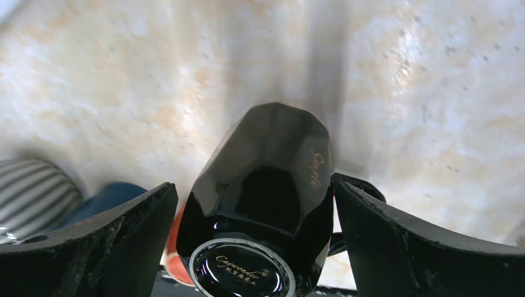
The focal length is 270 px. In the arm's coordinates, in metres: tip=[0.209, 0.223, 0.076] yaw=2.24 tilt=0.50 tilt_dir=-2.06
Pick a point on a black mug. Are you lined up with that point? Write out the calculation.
Black mug: pixel (257, 241)
Spot straight below the gripper: (255, 187)
Error right in the picture ≈ 0.012 m
Error up in the picture ≈ 0.005 m, after correcting for the viewing angle (in raw pixels, the point is below the landing spot)
Picture right, in the arm's axes = (cos(yaw), sin(yaw)) = (cos(2.24), sin(2.24)) = (-0.620, 0.784)
Picture up, in the arm's axes = (-sin(yaw), cos(yaw)) = (-0.784, -0.620)
Move = error right × picture right + error up × picture up = 0.012 × (-0.620, 0.784) + 0.005 × (-0.784, -0.620) = (-0.011, 0.006) m
Target = tip + move = (0.209, 0.223) + (-0.011, 0.006) = (0.198, 0.229) m
Distance to move = √((-0.011)² + 0.006²) = 0.013 m
Lined up (within 0.02 m)? 0.013 < 0.02, so yes
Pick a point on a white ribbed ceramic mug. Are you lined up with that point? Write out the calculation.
White ribbed ceramic mug: pixel (41, 197)
Spot straight below the gripper: (255, 187)
Error right in the picture ≈ -0.201 m
Error up in the picture ≈ -0.056 m
Picture right, in the arm's axes = (cos(yaw), sin(yaw)) = (cos(2.24), sin(2.24)) = (-0.620, 0.784)
Picture up, in the arm's axes = (-sin(yaw), cos(yaw)) = (-0.784, -0.620)
Move = error right × picture right + error up × picture up = -0.201 × (-0.620, 0.784) + (-0.056) × (-0.784, -0.620) = (0.169, -0.123) m
Target = tip + move = (0.209, 0.223) + (0.169, -0.123) = (0.378, 0.100) m
Distance to move = √(0.169² + (-0.123)²) = 0.209 m
Lined up (within 0.02 m)? 0.209 ≥ 0.02, so no
